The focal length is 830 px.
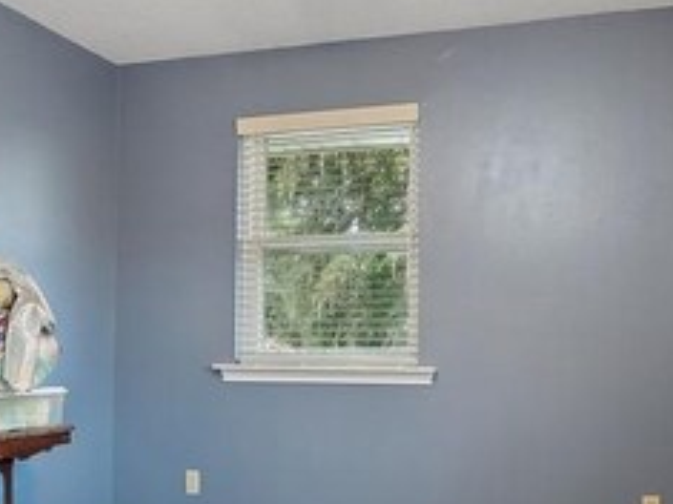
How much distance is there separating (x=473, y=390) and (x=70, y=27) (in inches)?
94.4

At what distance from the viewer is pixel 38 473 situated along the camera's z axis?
3640 millimetres

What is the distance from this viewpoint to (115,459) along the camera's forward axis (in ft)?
13.5

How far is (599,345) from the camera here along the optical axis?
3419 millimetres

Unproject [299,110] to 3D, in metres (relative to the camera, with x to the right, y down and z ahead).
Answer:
(-0.17, -0.64, 4.05)

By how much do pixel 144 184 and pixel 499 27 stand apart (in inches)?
73.3

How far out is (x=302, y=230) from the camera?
3998 millimetres

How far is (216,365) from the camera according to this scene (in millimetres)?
4000

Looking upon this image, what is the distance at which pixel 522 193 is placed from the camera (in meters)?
3.63

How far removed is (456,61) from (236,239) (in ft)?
4.27

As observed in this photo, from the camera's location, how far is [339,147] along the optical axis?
13.1 ft

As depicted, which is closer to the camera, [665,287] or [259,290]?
[665,287]

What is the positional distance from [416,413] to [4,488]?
5.60 feet

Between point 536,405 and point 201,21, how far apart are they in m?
2.20

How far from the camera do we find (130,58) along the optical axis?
4.33 meters

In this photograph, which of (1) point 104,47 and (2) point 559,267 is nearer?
(2) point 559,267

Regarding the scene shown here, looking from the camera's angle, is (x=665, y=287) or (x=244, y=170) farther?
(x=244, y=170)

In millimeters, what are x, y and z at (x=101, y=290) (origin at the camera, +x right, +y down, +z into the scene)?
(-1145, 208, 4153)

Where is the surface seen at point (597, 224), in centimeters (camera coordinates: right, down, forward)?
(110, -10, 350)

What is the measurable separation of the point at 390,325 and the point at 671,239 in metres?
1.25

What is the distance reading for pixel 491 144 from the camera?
370 cm
